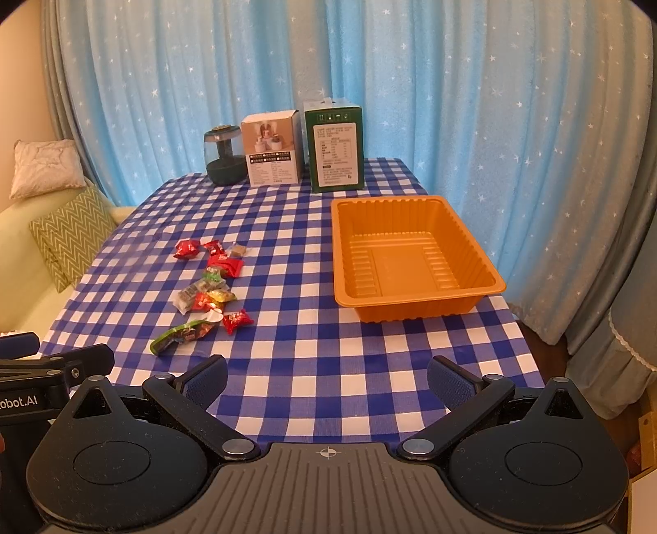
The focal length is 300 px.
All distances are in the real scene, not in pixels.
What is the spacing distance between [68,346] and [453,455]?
0.571 meters

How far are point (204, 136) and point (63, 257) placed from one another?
890 mm

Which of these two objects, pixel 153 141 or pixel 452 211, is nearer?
pixel 452 211

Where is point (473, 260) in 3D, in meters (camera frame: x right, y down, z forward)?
(0.206, -0.033, 0.398)

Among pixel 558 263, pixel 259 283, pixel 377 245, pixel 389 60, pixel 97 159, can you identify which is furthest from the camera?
pixel 97 159

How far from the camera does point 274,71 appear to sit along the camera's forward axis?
85.8 centimetres

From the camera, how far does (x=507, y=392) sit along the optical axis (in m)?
0.070

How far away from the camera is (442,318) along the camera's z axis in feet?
1.275

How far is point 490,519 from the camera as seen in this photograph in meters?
0.033

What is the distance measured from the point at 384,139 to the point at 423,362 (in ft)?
2.495

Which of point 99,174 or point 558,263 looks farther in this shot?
point 99,174

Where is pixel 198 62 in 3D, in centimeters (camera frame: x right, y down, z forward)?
(-46.0, -79.0, 81.8)

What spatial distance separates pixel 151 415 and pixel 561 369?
5.028 feet

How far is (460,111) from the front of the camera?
2.494 feet

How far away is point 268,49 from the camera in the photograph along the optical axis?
801mm

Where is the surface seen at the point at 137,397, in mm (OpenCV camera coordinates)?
(-54, 32, 72)

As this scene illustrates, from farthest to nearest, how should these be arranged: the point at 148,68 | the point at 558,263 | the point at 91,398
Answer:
the point at 558,263
the point at 148,68
the point at 91,398

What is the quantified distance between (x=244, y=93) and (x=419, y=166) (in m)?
0.646

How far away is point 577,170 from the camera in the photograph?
0.761 meters

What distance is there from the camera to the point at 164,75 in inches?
34.22

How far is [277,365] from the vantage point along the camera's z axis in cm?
35.4

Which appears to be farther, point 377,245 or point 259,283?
point 377,245

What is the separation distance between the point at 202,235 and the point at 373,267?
35.7cm
